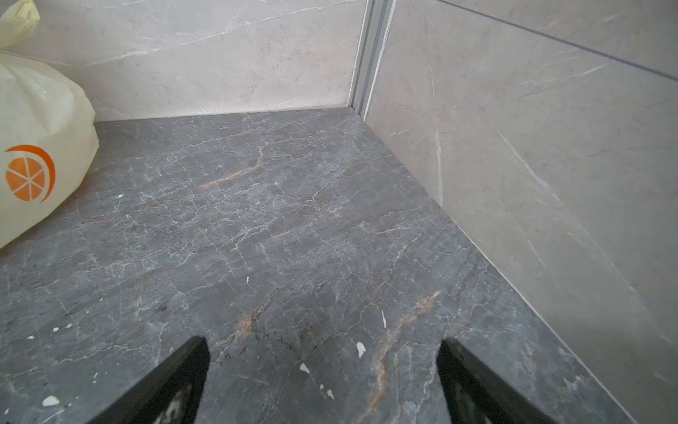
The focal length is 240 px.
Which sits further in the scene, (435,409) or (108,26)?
(108,26)

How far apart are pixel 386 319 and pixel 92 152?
348mm

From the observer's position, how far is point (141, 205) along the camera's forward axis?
259 millimetres

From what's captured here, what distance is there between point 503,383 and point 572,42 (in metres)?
0.318

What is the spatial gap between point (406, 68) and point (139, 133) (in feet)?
1.389

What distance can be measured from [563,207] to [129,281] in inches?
17.15

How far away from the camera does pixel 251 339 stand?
190 mm

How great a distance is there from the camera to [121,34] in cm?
30.9

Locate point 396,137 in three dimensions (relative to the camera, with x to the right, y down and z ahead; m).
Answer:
(0.136, -0.133, 0.454)

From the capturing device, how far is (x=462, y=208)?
14.32 inches

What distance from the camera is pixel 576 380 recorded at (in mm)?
202

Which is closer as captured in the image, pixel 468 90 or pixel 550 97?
pixel 550 97

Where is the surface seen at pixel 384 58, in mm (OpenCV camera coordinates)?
(109, -269, 442)

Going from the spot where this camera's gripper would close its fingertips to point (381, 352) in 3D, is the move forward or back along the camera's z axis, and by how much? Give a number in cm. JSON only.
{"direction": "forward", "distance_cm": 10.2}

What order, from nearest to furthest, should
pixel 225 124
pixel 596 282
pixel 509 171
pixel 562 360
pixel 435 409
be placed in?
1. pixel 435 409
2. pixel 562 360
3. pixel 596 282
4. pixel 509 171
5. pixel 225 124

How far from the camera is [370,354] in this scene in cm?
19.4

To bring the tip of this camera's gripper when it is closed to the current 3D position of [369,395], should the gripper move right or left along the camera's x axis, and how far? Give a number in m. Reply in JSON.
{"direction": "right", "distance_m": 0.034}

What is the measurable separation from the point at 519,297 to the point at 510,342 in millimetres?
55

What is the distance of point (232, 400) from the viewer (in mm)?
164

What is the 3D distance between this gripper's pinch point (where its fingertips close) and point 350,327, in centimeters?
12.2

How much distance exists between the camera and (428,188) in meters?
0.412

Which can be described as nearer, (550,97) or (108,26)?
(550,97)

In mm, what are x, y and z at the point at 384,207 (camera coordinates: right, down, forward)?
(76, -5, 310)

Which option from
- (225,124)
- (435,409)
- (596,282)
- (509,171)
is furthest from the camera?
(225,124)

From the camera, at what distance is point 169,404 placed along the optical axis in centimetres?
6.3

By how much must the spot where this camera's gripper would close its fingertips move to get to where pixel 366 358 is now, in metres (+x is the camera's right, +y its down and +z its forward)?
(0.034, 0.060, 0.098)

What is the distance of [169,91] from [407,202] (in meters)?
0.391
